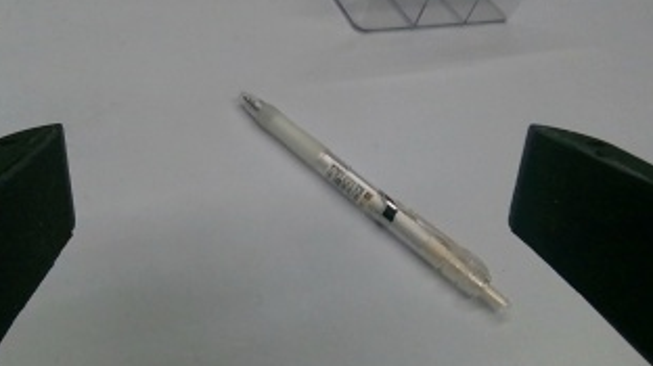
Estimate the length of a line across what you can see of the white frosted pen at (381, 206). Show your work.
Real size ≈ 15.3 cm
Opposite edges: (240, 96), (508, 304)
Apparent size = sqrt((508 - 240)^2 + (304 - 96)^2) = 339 px
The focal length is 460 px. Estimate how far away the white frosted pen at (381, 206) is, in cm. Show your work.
Depth = focal length * real size / apparent size = 460 * 15.3 / 339 = 20.8 cm
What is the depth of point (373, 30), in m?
0.302
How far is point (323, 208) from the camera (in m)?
0.206
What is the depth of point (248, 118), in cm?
23.6
